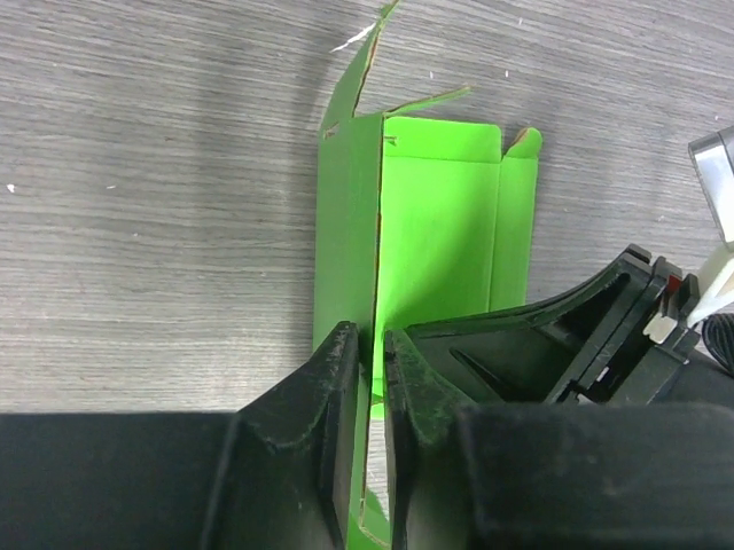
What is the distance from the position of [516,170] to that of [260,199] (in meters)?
0.135

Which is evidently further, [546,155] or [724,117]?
[724,117]

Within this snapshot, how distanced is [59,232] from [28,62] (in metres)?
0.067

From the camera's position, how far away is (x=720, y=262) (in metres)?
0.162

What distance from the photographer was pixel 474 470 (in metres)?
0.034

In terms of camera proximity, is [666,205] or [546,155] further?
[666,205]

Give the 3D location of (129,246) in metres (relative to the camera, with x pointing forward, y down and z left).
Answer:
(0.218, -0.012, 0.104)

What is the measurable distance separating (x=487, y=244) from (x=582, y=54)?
116 mm

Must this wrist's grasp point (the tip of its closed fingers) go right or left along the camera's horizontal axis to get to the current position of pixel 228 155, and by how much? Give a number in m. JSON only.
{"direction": "left", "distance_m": 0.062}

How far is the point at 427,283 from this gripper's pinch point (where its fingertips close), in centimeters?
11.7

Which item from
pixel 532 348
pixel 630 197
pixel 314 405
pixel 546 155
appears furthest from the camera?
pixel 630 197

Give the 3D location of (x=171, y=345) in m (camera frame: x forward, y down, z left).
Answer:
(0.230, 0.033, 0.090)

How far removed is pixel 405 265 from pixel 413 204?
0.031 m

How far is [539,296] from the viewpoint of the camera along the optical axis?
0.285 metres

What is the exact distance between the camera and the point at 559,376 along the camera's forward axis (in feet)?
0.651

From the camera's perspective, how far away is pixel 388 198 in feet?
0.813

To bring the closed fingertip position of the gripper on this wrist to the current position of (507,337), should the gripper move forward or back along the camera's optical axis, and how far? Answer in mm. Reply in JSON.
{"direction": "forward", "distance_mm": 61}

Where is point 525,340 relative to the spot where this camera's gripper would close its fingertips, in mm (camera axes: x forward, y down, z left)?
(56, 9, -66)

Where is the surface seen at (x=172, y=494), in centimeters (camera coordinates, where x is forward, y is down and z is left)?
(3.1, 1.4, 1.2)

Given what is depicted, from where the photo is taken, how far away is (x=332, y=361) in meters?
0.110

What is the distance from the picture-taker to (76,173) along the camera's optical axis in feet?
0.679

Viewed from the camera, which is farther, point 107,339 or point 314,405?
point 107,339

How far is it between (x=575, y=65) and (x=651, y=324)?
16.9 centimetres

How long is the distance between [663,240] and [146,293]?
299mm

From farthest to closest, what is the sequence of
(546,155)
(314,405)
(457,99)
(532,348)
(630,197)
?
1. (630,197)
2. (546,155)
3. (457,99)
4. (532,348)
5. (314,405)

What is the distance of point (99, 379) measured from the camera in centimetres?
22.4

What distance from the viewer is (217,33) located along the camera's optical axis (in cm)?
21.4
